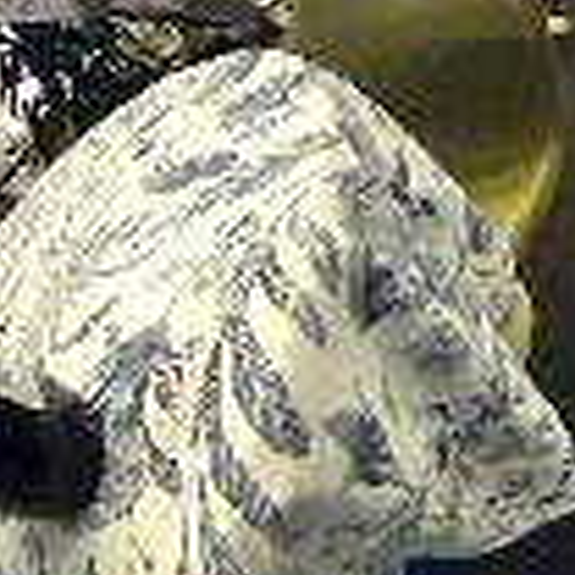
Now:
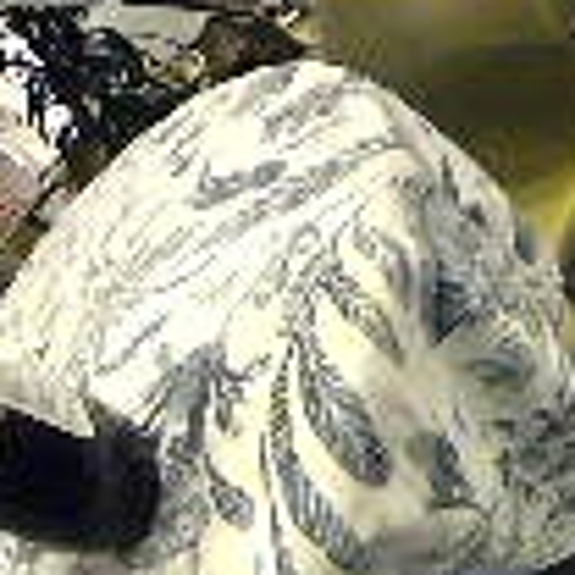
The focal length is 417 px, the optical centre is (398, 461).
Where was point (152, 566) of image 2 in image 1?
[95, 531]
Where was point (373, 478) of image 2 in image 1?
[289, 449]
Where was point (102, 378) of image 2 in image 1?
[56, 356]
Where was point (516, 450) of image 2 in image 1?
[453, 433]
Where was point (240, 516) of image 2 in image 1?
[172, 483]
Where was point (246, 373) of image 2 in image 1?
[184, 352]
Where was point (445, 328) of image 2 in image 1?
[374, 315]
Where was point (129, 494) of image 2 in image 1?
[78, 465]
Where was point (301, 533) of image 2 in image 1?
[223, 498]
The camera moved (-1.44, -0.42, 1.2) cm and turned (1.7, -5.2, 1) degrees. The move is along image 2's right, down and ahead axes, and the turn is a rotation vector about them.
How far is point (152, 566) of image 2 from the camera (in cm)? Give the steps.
Match in image 1: (95, 531)
Lens distortion: too large to triangulate
Depth ≈ 12.7 cm
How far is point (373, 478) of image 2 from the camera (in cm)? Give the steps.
Match in image 1: (289, 449)
Lens distortion: small
Corrected for the turn = (289, 449) rotated by (-1.7, 5.2, -1) degrees = (329, 463)
Shift in x = 329 − 373 = -44 px
Pixels from centre = 329 − 398 = -69 px
Depth = (focal length × move right − pixels from centre × move ahead) / shift = (417 × (-1.44) − (-69) × 1.2) / (-44) = (-600.48 − (-82.8)) / (-44) = -517.68 / (-44) = 11.8 cm
